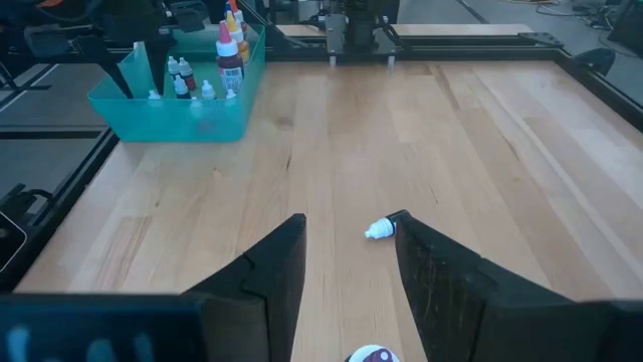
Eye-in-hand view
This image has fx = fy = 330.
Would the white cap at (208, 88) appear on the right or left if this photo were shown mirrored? right
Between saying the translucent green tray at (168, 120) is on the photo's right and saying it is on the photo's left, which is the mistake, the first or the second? the first
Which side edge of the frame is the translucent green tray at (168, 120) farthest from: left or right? right
